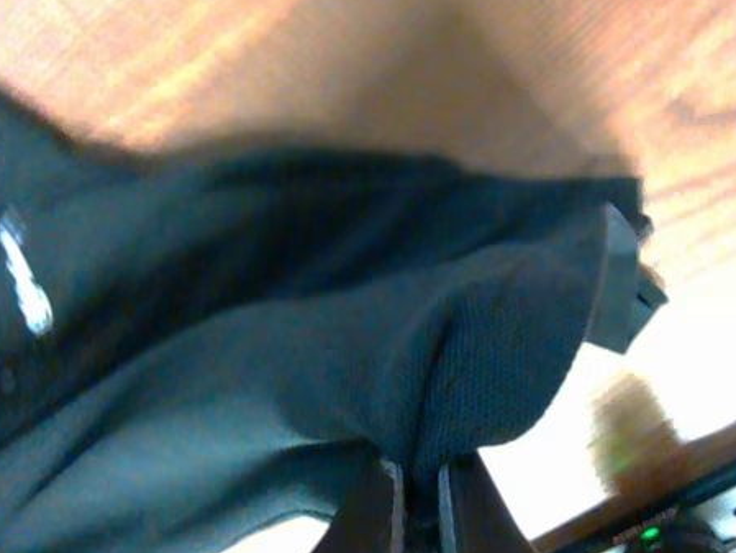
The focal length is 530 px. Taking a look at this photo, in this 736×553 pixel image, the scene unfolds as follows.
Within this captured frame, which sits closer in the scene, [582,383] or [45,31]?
[582,383]

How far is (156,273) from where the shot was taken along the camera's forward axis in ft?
1.243

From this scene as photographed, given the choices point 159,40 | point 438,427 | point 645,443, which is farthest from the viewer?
point 159,40

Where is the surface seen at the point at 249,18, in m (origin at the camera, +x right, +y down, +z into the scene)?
(-0.073, -0.161, 0.339)

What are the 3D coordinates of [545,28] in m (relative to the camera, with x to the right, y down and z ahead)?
(0.102, -0.143, 0.297)

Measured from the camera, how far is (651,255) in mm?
303

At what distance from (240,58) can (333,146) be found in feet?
0.269

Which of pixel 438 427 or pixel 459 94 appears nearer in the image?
pixel 438 427

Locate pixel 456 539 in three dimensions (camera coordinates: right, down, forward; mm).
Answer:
(10, 31, 61)

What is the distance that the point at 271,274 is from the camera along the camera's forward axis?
36.0cm

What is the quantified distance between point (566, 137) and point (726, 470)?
0.228 meters

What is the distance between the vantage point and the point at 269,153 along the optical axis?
35.1 cm

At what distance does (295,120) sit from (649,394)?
0.928 ft

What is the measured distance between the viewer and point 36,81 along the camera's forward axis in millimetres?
385

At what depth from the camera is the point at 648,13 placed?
0.281 meters

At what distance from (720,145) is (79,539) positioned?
1.563 ft

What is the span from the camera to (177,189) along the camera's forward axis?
1.206 ft

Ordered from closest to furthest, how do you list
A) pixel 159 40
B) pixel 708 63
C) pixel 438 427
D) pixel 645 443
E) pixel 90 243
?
pixel 438 427, pixel 708 63, pixel 645 443, pixel 159 40, pixel 90 243

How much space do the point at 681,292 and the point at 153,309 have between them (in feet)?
1.130

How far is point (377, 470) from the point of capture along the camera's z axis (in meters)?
0.078

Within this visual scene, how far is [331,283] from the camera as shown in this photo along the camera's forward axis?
0.348 meters

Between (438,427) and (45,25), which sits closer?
(438,427)

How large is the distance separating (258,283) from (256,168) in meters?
0.075
